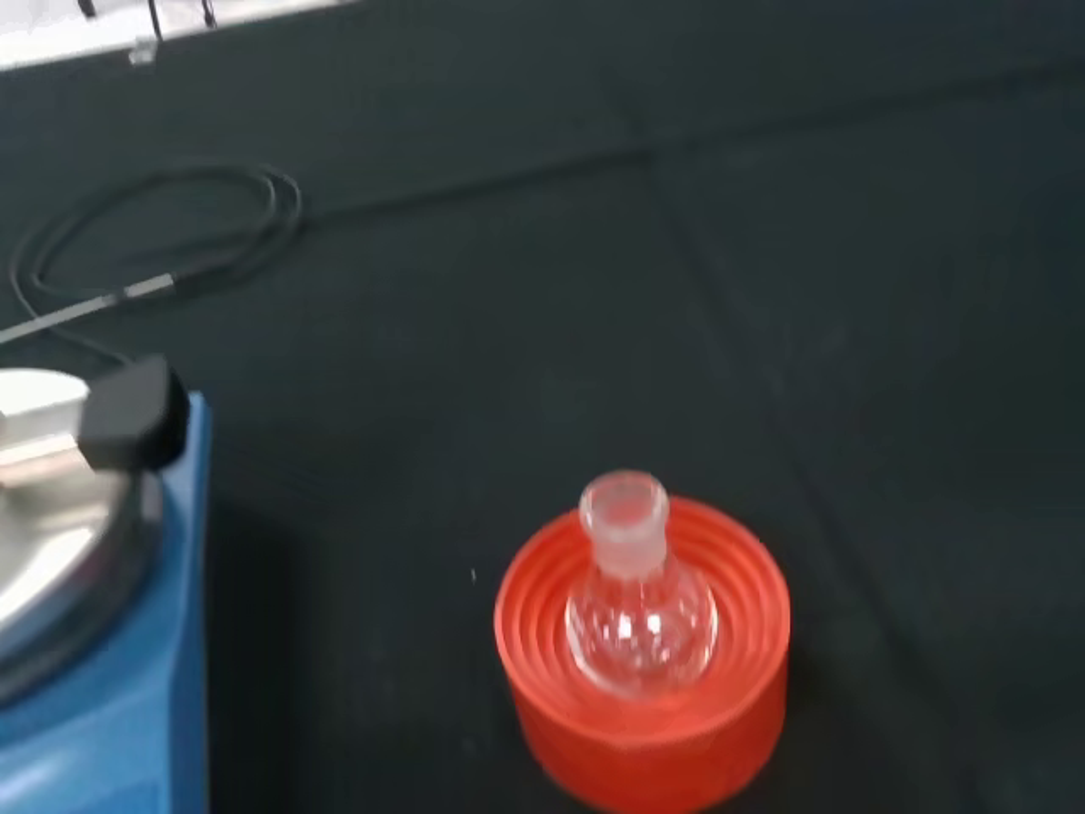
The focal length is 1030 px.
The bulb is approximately 4 cm in width.
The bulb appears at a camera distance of 33 cm.
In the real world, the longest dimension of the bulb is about 7 cm.
